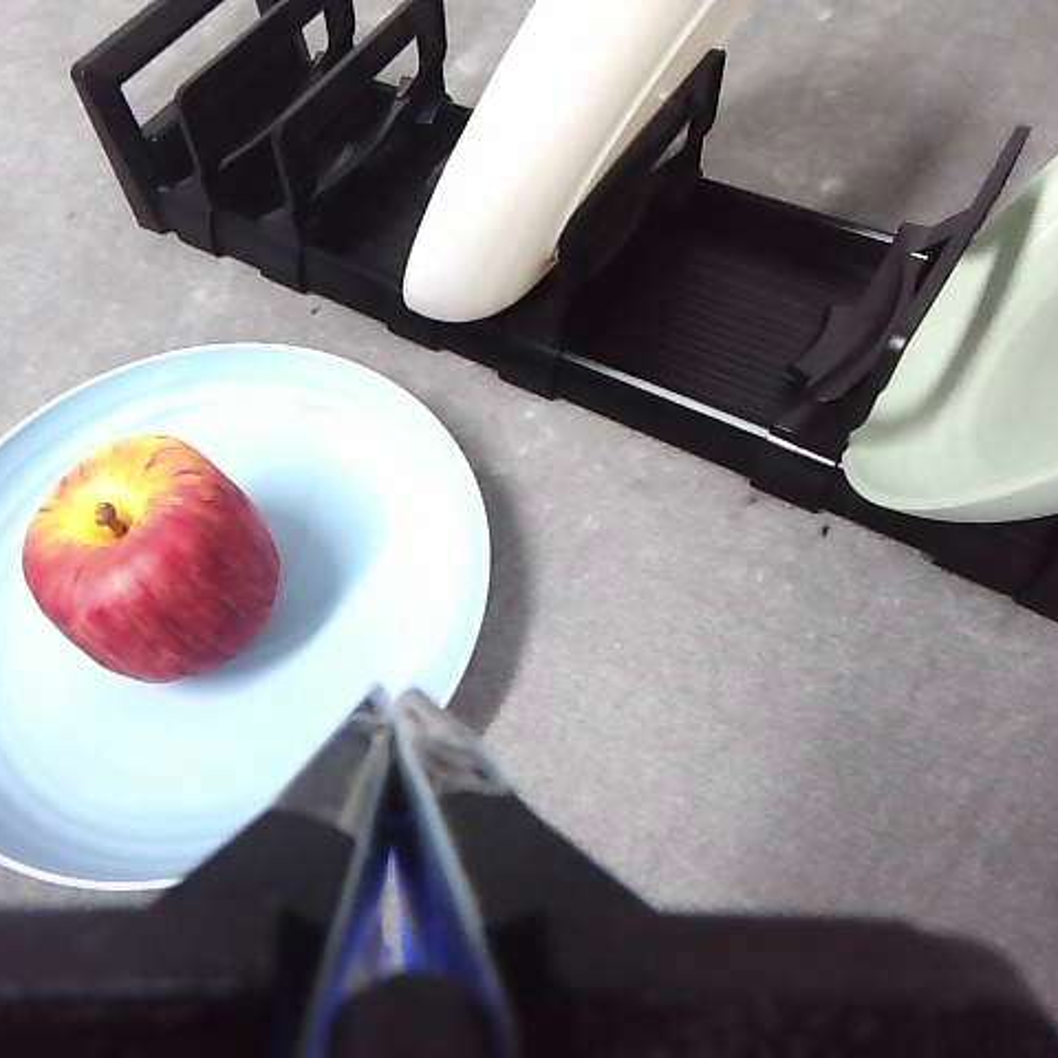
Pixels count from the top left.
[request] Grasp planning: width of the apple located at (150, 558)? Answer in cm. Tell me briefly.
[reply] The width of the apple located at (150, 558) is 7.5 cm.
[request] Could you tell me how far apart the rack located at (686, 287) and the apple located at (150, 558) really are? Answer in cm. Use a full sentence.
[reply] The straight-line distance between the rack located at (686, 287) and the apple located at (150, 558) is 23.1 cm.
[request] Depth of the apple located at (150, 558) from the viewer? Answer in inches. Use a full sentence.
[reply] The apple located at (150, 558) appears at a camera distance of 10.9 in.
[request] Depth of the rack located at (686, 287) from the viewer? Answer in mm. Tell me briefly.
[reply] The depth of the rack located at (686, 287) is 382 mm.
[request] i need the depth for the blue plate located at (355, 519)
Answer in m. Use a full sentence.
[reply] The blue plate located at (355, 519) appears at a camera distance of 0.351 m.
